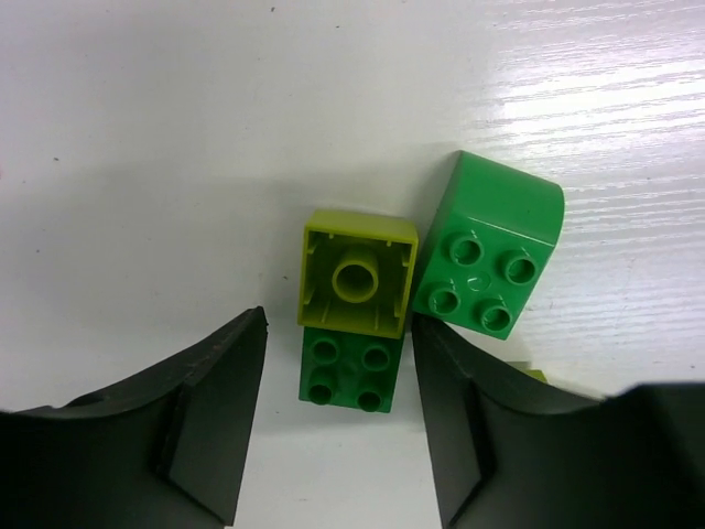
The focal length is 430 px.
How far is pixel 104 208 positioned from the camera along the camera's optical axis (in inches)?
5.69

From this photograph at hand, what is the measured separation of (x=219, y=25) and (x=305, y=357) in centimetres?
10.1

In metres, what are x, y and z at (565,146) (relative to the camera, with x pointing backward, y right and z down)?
(-0.125, 0.061, -0.035)

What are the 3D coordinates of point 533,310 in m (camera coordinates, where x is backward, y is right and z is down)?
(-0.145, 0.060, 0.015)

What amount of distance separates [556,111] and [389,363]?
88mm

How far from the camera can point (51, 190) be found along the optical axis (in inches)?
5.65

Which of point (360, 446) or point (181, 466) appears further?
point (360, 446)

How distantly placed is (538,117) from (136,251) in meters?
0.137

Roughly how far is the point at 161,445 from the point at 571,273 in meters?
0.125

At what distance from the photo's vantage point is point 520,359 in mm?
152

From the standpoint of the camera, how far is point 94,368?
16.9 centimetres

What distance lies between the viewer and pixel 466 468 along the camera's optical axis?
7.8cm

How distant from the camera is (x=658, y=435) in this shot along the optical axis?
3.4 centimetres

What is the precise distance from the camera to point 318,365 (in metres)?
0.139

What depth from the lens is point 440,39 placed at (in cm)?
11.8

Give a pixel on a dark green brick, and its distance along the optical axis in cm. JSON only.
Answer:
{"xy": [344, 369], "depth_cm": 13.8}

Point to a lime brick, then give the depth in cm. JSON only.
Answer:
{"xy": [358, 273], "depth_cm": 12.9}

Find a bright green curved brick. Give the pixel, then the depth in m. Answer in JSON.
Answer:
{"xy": [491, 248], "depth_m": 0.117}

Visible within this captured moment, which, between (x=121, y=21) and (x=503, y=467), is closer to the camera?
(x=503, y=467)

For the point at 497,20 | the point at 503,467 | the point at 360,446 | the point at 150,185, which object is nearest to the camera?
the point at 503,467
